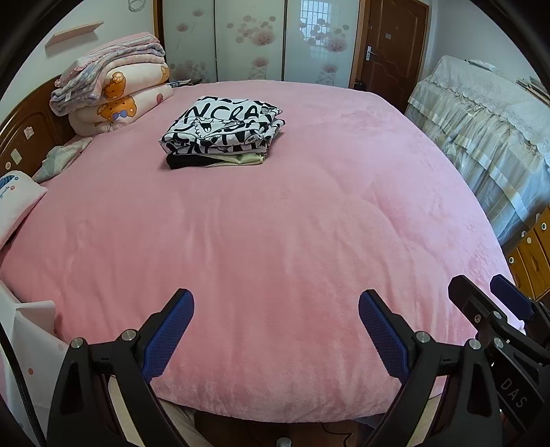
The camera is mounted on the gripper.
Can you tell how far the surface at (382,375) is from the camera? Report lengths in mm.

about 210 mm

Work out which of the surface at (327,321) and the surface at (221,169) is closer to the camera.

the surface at (327,321)

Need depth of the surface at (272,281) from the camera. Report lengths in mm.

about 303 mm

